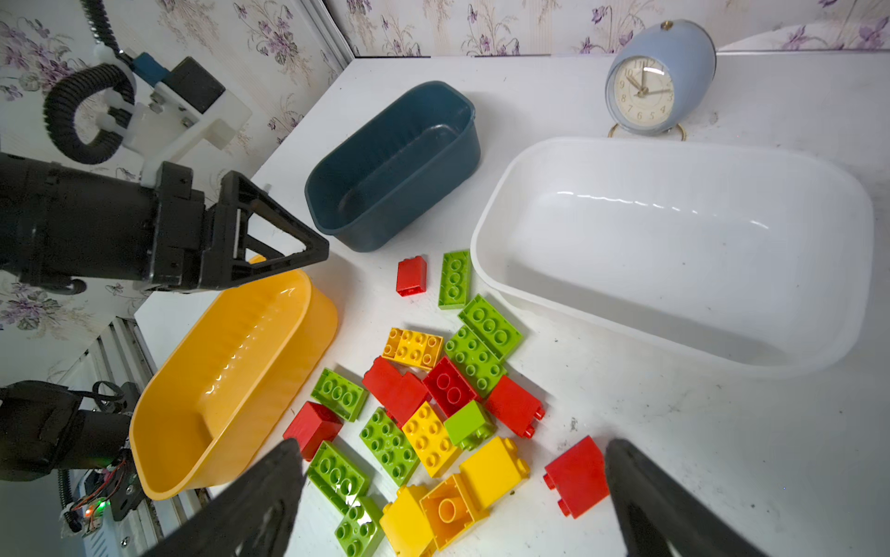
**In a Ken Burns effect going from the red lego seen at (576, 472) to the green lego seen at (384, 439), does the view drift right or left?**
left

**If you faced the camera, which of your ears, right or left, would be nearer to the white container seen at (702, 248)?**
left

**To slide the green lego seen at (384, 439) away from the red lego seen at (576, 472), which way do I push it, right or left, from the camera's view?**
left

